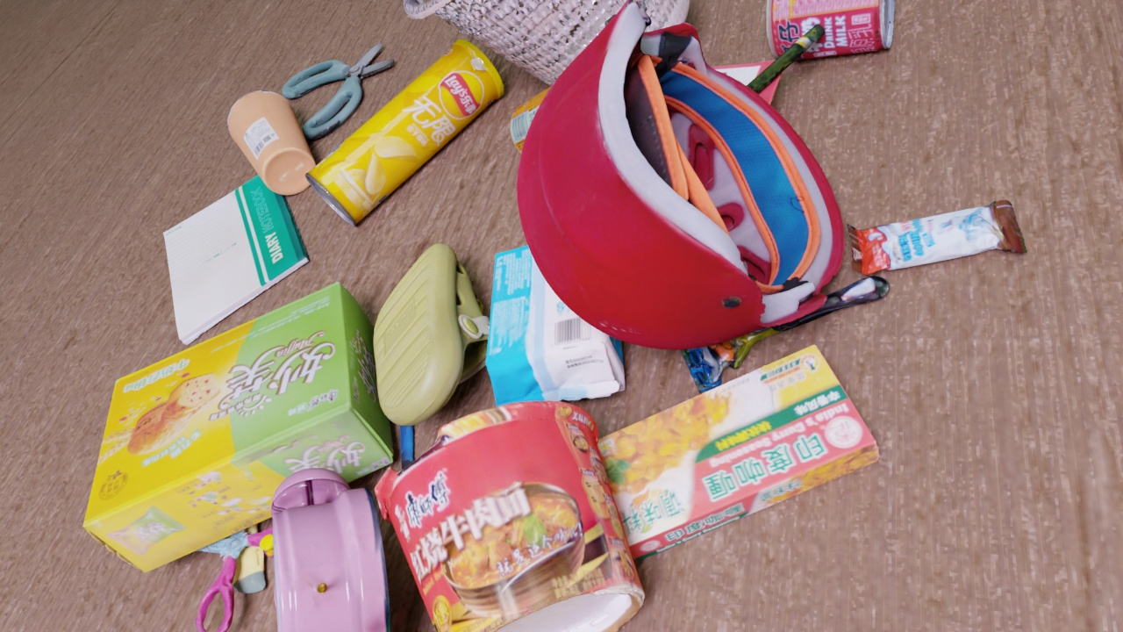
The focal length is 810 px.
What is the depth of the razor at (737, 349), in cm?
53.5
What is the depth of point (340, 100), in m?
0.985
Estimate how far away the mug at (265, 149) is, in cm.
91.0
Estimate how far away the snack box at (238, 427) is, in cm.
62.5
